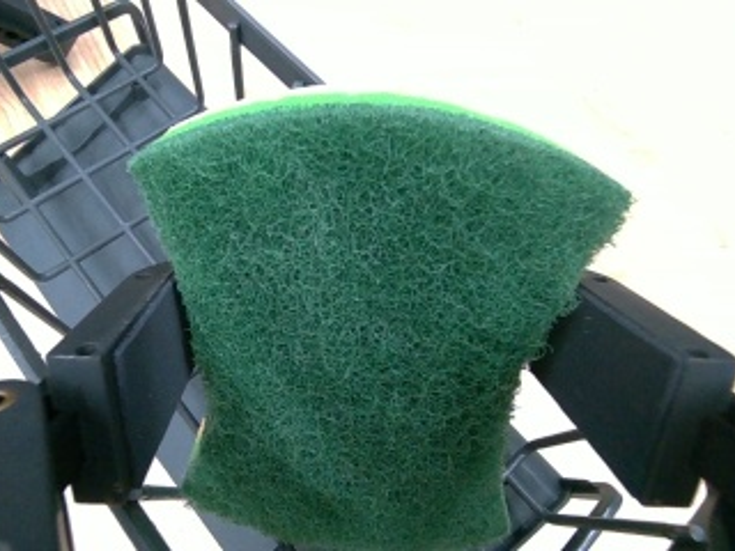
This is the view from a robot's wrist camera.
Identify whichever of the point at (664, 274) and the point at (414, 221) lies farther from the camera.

the point at (664, 274)

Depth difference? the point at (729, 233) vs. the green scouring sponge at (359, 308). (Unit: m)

0.184 m

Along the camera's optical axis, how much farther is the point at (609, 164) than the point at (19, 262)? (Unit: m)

0.129 m

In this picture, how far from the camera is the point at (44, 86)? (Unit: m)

0.234 m

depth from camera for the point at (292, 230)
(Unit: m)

0.074 m

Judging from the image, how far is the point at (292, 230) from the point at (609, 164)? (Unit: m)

0.242 m

